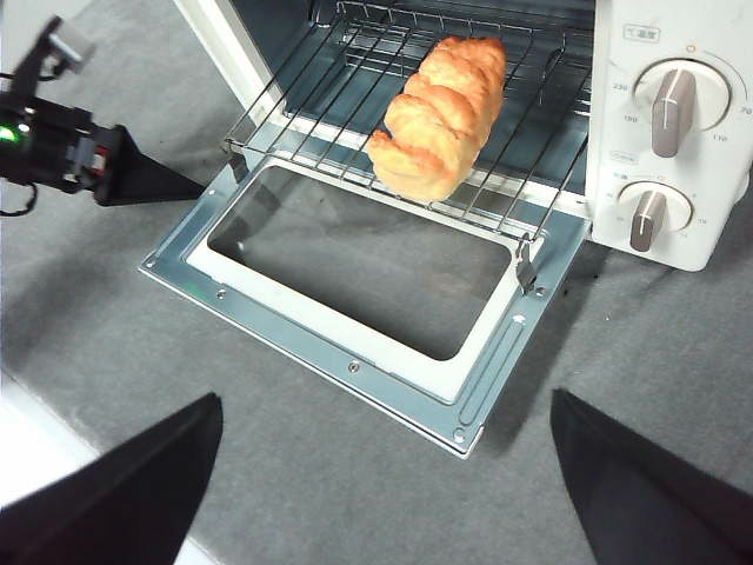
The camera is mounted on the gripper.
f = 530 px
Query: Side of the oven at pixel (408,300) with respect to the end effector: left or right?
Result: Right
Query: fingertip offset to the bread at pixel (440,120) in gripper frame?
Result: Right by 3.0 cm, up by 4.8 cm, forward by 20.3 cm
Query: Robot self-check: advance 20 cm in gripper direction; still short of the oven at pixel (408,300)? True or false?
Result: True
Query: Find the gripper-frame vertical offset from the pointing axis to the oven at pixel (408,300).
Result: Down by 8.2 cm
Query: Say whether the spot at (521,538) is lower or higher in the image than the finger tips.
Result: Lower
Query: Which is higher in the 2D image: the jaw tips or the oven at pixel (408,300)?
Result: The oven at pixel (408,300)
